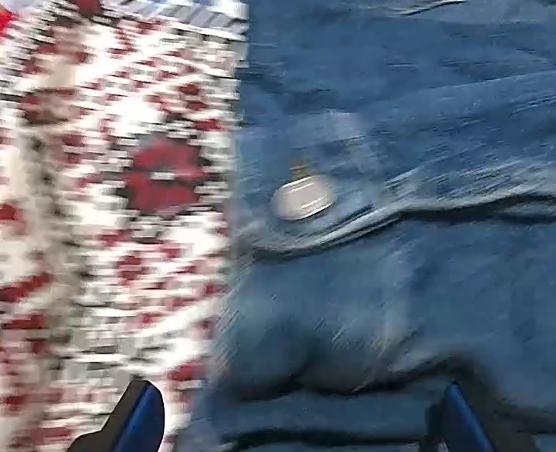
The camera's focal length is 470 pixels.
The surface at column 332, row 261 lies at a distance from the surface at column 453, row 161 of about 2.2 in.
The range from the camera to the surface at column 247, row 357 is 5.5 in.
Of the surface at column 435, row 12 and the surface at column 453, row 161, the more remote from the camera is the surface at column 435, row 12.
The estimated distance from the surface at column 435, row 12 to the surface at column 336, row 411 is 7.6 in.
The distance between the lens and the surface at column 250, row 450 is 5.4 in.
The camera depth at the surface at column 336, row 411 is 5.4 in.
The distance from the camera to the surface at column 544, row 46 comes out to 7.2 in.
